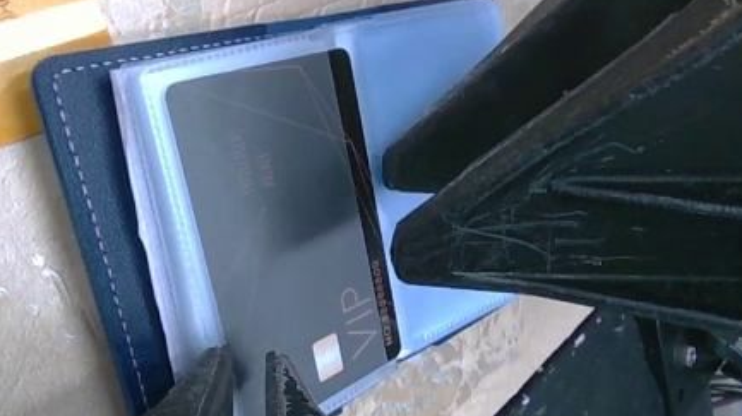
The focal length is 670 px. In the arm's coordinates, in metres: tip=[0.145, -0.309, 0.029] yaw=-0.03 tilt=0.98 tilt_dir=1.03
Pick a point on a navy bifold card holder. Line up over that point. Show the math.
Navy bifold card holder: at (259, 115)
Where the gripper would land: (238, 365)
Error right in the image ≈ 0.005 m
Error up in the image ≈ 0.056 m
Image right, in the arm's axes = (cos(yaw), sin(yaw)) = (cos(-0.03), sin(-0.03)) = (1.000, -0.030)
Image up, in the arm's axes = (-sin(yaw), cos(yaw)) = (0.030, 1.000)
Move = error right × image right + error up × image up = 0.005 × (1.000, -0.030) + 0.056 × (0.030, 1.000) = (0.007, 0.056) m
Goal = tip + move = (0.145, -0.309) + (0.007, 0.056) = (0.152, -0.253) m
Length of the move = √(0.007² + 0.056²) = 0.056 m
Already lined up (within 0.02 m)? 0.056 ≥ 0.02, so no
